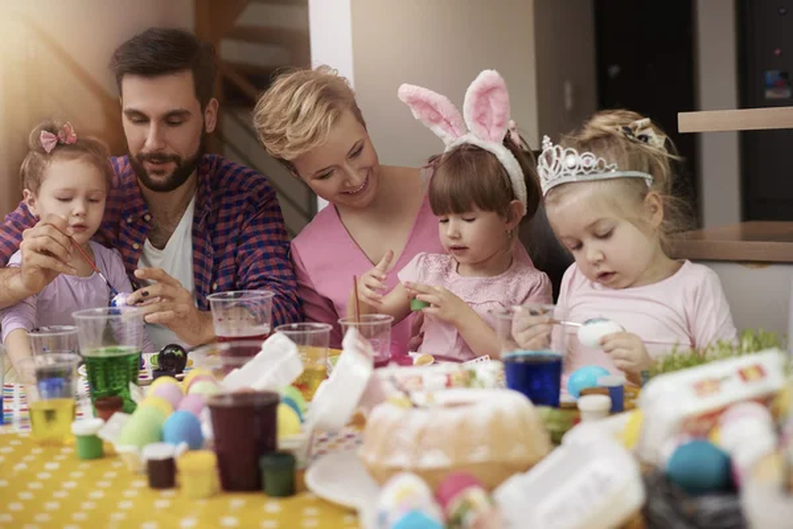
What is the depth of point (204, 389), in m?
1.311
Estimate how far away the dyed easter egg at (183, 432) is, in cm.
117.5
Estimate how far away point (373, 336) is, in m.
1.528
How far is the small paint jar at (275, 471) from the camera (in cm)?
104.7
